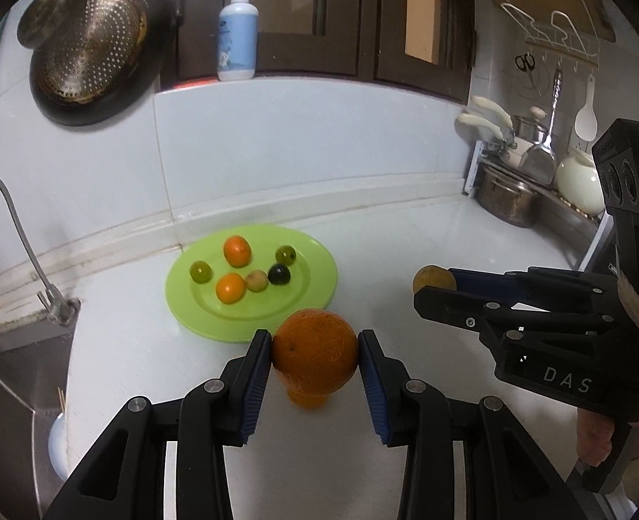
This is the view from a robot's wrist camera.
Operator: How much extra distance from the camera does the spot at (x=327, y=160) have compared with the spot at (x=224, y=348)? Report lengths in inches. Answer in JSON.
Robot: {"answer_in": 7.9}
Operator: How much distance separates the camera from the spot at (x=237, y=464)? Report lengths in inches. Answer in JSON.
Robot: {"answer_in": 6.3}
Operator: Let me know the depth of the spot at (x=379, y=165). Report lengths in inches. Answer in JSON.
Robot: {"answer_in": 20.1}
